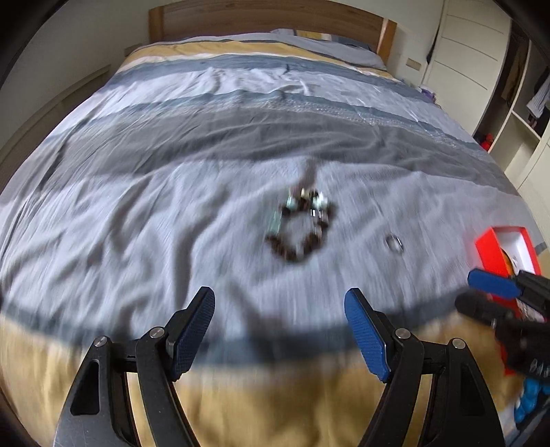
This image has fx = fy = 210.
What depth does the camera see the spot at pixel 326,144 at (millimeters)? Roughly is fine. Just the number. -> 265
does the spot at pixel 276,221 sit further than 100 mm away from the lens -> Yes
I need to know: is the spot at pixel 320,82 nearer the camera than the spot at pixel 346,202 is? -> No
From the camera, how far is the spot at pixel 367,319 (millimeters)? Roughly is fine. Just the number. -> 82
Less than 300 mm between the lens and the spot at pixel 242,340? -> Yes
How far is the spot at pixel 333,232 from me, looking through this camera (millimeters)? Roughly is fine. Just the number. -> 181
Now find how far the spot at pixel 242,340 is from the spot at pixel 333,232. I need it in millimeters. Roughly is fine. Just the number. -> 115
